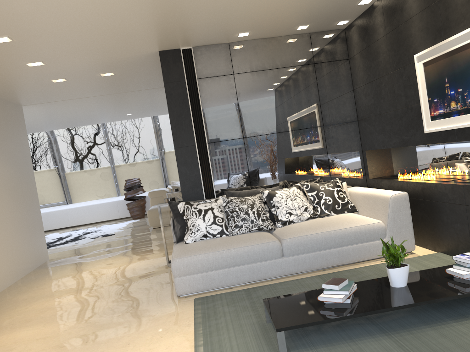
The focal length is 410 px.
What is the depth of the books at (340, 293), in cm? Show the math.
Edges: (318, 300), (356, 287)
Physical size ~ 29.2 cm
Size in pixels = sqrt((356 - 318)**2 + (300 - 287)**2) = 40 px
Distance from the camera = focal length * physical size / size in pixels = 410 * 29.2 / 40 = 299.3 cm
